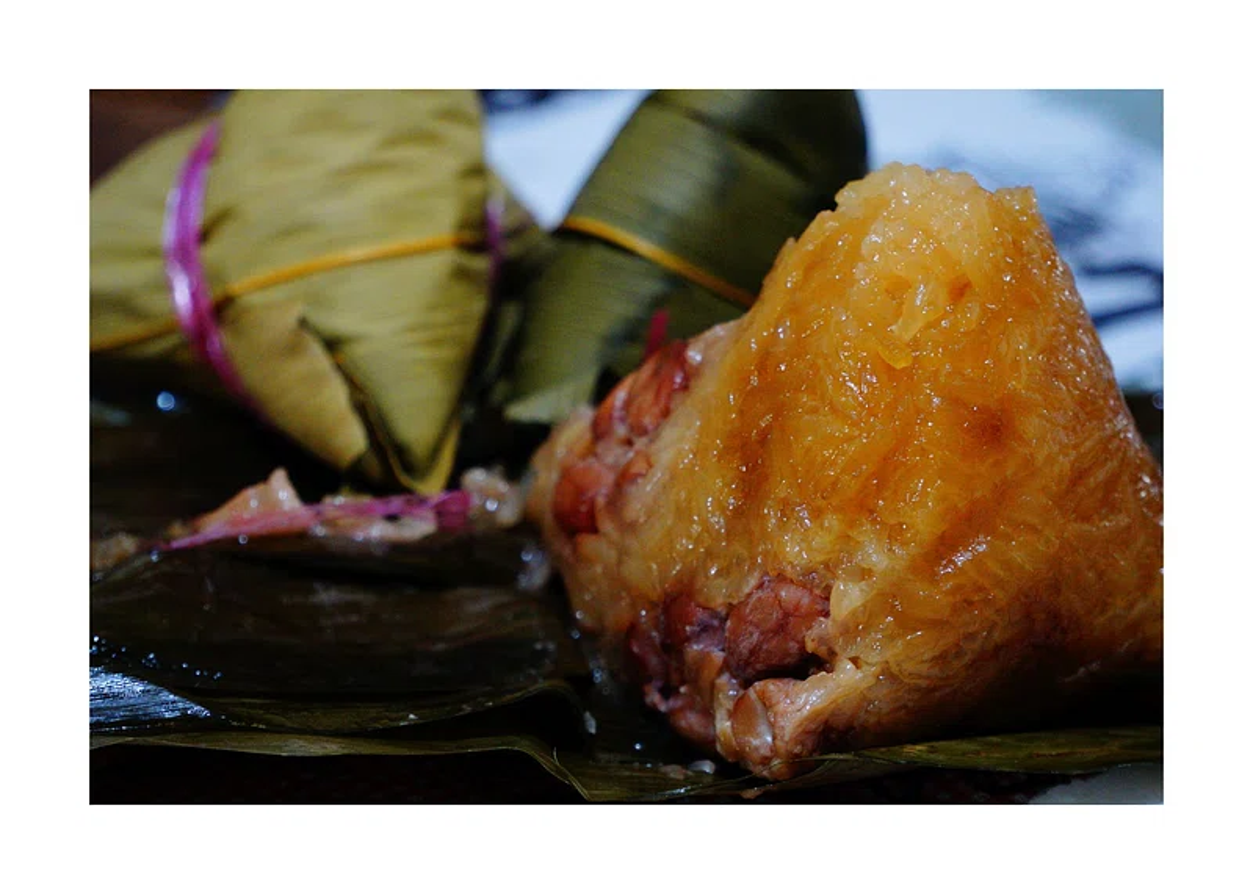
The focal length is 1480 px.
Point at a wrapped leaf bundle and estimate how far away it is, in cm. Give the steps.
Pixel: (320, 270)
Edges: (104, 179), (480, 338)
Size in the image = sqrt((480 - 104)^2 + (338 - 179)^2) = 408 px
True size: about 6.5 cm
Distance from the camera = focal length * true size / size in the image = 1480 * 6.5 / 408 = 23.6 cm
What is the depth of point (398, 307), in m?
0.238
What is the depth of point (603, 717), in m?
0.196
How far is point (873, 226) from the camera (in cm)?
17.1
